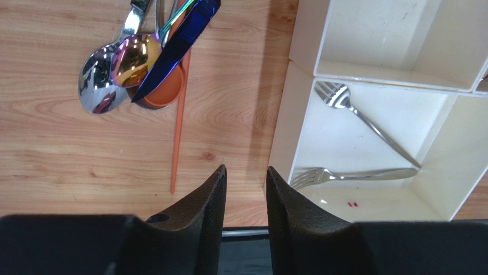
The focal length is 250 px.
**Estimate depth: the blue knife near (161, 65). Report lengths in mm.**
About 219 mm.

**Determine the axial distance between the fingertips and the silver spoon near (102, 96). Report lengths in mm.**
About 85 mm, forward only.

**Is the blue knife near (161, 65) on the gripper's right or left side?**
The answer is left.

**Does the silver spoon near (102, 96) appear on the right-hand side relative to the gripper?**
no

